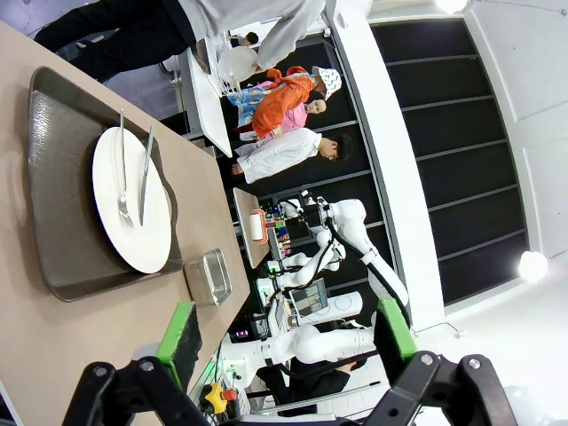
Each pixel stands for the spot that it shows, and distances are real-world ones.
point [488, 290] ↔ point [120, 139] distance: 5.64 meters
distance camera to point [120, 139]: 0.49 meters
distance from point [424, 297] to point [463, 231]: 1.21 meters
